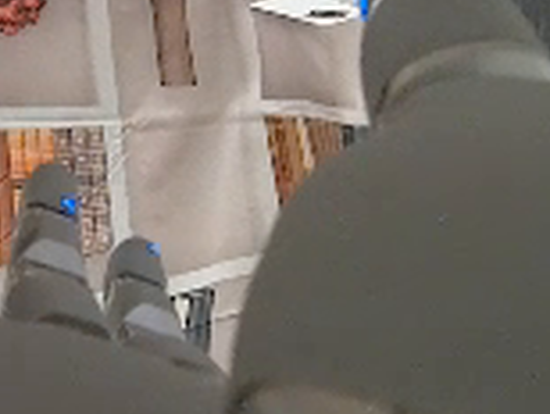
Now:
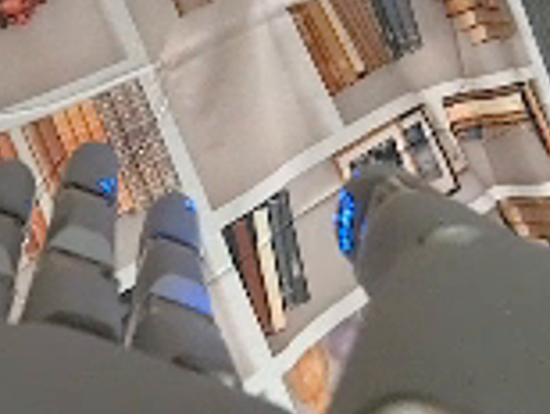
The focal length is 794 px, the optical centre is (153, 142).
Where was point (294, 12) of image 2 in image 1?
[269, 123]
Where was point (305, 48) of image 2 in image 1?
[270, 160]
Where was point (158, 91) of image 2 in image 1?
[119, 147]
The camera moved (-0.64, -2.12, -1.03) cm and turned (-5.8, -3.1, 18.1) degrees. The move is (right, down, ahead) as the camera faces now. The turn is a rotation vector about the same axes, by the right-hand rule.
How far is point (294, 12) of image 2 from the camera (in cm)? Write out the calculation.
Match in image 1: (269, 123)
Lens distortion: small, but non-square pixels can throw off triangulation
Depth ≈ 87.5 cm
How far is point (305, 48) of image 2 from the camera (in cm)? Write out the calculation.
Match in image 1: (270, 160)
Lens distortion: small, but non-square pixels can throw off triangulation
Depth ≈ 86.7 cm
